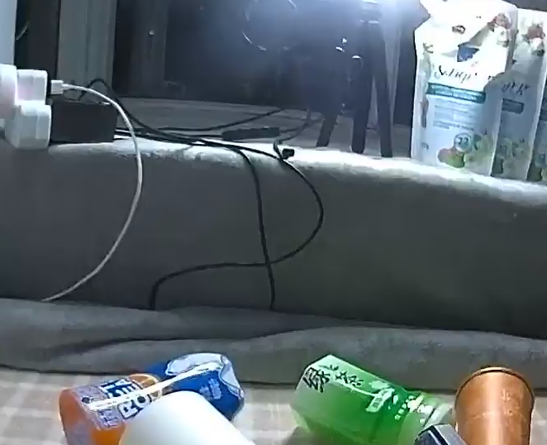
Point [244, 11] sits 46.0 inches from the camera.
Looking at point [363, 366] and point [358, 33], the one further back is point [358, 33].
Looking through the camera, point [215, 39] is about 46.7 inches away.
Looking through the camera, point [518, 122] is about 23.2 inches away.
